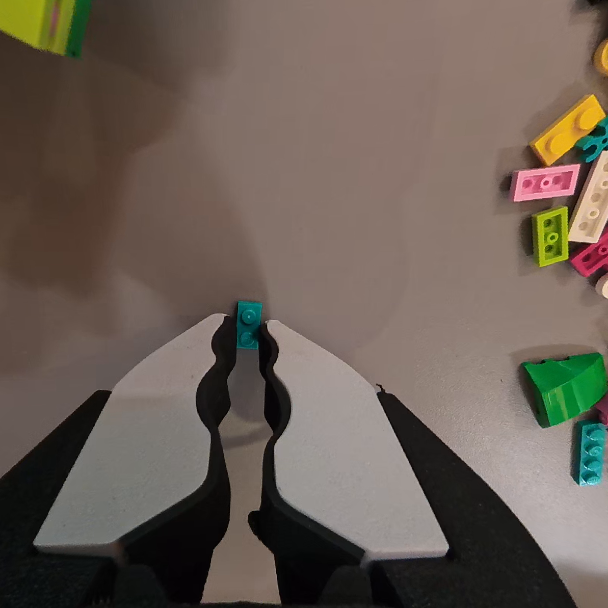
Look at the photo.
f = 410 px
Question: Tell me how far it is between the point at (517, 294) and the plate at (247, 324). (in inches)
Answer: It's about 3.5 inches.

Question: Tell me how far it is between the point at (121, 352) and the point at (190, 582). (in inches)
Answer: It's about 5.2 inches.

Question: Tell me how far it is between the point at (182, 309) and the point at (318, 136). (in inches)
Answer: It's about 2.7 inches.

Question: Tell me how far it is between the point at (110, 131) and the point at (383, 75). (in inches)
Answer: It's about 3.0 inches.

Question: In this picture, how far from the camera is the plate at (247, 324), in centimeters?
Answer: Maybe 13.9 centimeters.

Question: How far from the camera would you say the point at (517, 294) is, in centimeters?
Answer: Approximately 14.9 centimeters.

